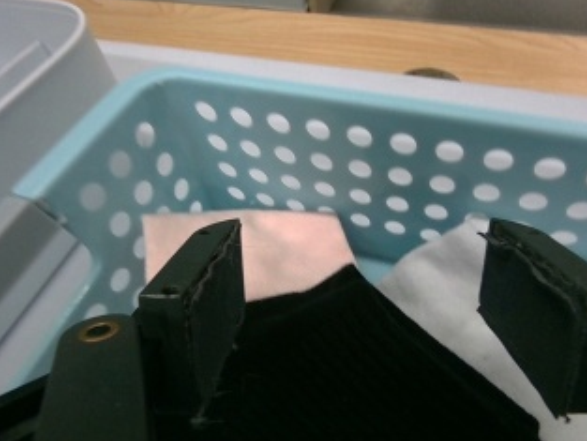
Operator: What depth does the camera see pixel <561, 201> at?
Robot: Roughly 124 mm
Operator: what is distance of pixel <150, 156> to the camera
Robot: Roughly 159 mm
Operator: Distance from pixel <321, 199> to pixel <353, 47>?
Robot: Roughly 197 mm
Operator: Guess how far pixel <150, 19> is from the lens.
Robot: Roughly 388 mm
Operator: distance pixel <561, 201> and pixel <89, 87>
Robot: Roughly 202 mm
